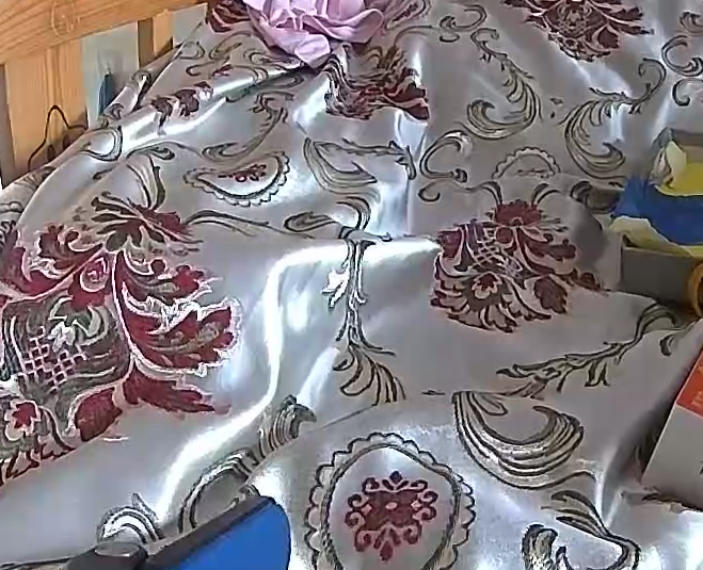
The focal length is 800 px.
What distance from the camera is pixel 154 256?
0.366 meters

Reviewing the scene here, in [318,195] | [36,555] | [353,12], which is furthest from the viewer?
[353,12]

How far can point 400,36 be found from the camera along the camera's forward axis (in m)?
0.798

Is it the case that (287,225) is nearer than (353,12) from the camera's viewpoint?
Yes

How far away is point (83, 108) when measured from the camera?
0.696m

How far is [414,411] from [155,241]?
0.480 feet

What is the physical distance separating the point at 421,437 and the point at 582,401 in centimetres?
8.8

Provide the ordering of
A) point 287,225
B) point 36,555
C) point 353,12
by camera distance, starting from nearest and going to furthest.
point 36,555, point 287,225, point 353,12

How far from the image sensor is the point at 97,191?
16.31 inches

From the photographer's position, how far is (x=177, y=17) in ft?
2.848

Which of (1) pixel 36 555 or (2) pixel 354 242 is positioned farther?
(2) pixel 354 242

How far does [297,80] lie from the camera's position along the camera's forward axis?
2.382ft

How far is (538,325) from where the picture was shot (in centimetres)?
46.7

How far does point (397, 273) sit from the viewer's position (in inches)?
17.58

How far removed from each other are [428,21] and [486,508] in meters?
0.656

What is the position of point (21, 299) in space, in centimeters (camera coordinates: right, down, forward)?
(-16.0, 0.6, 36.0)

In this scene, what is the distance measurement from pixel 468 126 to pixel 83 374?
47.1cm

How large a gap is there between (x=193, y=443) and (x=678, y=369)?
233 mm

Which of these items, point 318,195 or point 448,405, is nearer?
point 448,405

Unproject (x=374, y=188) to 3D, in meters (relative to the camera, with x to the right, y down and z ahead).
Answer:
(0.015, -0.064, 0.528)

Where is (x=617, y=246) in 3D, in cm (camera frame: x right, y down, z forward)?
(19.2, -2.9, 55.9)

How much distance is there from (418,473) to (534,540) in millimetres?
57

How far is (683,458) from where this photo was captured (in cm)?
30.9
